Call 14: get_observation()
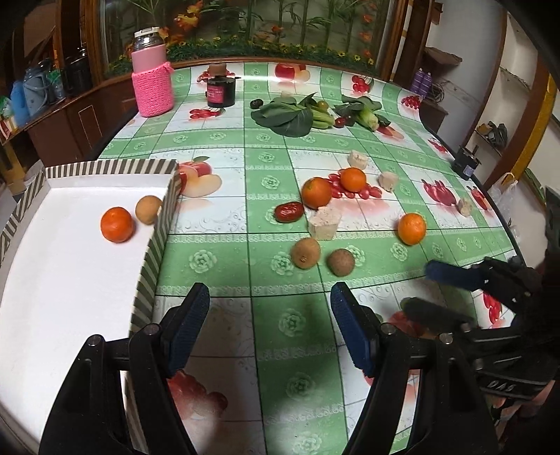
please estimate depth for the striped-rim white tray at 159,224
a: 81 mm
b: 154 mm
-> b
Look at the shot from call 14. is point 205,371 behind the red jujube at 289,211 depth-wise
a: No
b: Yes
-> a
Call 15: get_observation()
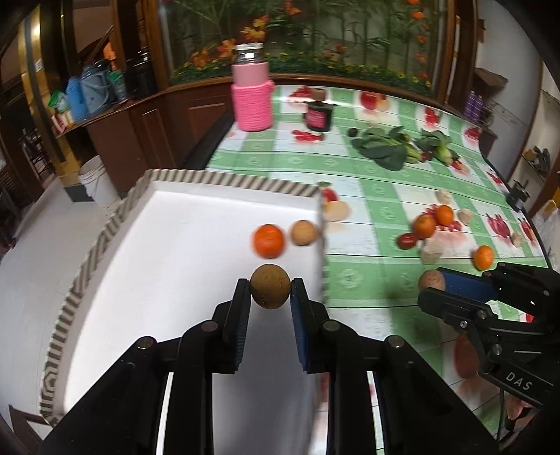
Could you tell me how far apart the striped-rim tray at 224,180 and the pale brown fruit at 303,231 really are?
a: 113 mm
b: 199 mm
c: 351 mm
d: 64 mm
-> a
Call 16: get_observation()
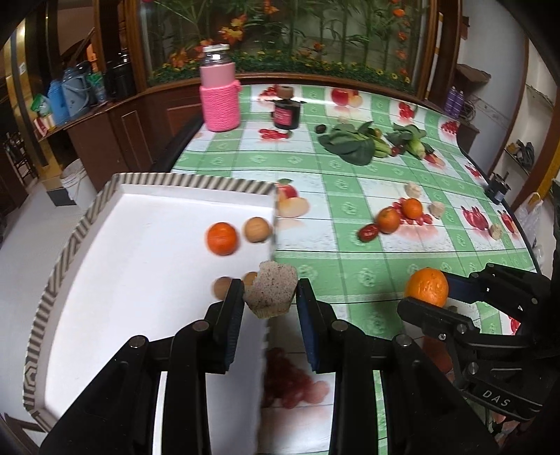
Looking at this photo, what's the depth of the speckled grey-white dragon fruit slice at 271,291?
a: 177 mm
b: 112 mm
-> b
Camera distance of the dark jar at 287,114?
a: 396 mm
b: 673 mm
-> a
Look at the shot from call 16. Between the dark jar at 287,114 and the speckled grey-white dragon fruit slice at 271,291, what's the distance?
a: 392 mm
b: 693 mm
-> a
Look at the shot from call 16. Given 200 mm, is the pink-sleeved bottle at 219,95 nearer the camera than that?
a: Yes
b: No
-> b
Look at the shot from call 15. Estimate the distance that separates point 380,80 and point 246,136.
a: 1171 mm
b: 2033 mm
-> a
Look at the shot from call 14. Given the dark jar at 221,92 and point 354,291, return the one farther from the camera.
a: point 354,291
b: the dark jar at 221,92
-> b
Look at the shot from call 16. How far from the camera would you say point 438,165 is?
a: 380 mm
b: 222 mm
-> a
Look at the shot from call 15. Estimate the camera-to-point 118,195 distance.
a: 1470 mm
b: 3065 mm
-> a
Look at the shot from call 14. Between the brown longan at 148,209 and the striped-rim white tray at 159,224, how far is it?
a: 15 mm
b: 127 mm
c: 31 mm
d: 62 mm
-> c
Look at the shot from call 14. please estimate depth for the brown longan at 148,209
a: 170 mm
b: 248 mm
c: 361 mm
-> a
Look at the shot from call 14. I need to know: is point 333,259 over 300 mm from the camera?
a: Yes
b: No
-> b
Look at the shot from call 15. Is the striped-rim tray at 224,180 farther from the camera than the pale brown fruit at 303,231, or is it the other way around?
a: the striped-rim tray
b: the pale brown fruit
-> a
